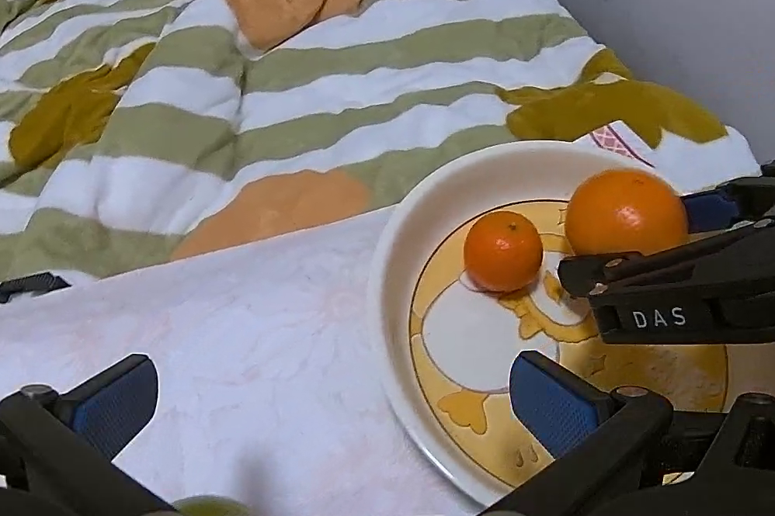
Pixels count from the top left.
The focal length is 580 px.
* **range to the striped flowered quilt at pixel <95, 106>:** 61 cm.
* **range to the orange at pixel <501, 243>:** 25 cm.
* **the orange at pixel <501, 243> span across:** 4 cm.
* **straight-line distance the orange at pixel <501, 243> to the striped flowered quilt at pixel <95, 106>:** 51 cm.
